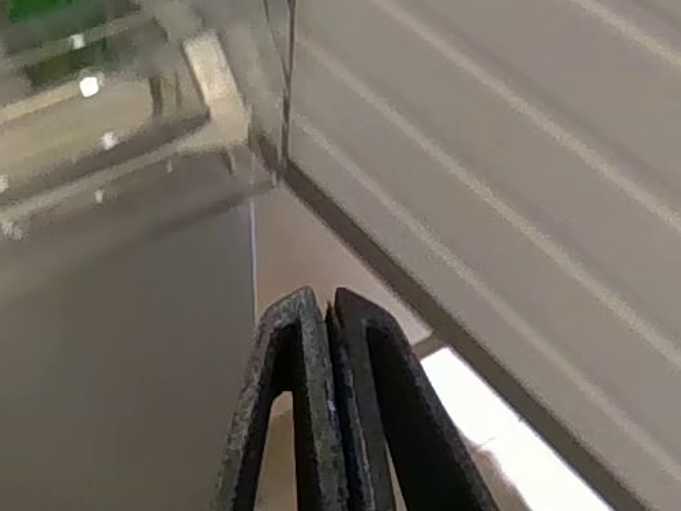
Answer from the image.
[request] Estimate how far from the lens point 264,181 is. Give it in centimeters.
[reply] 54.3cm.
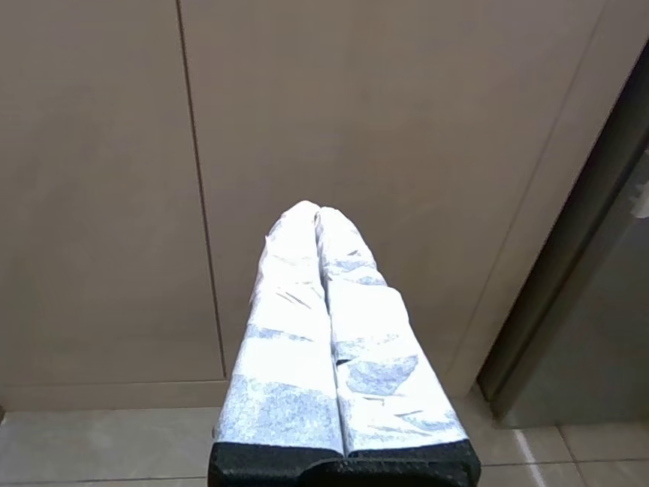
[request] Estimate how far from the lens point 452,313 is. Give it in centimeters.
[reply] 93.5cm.
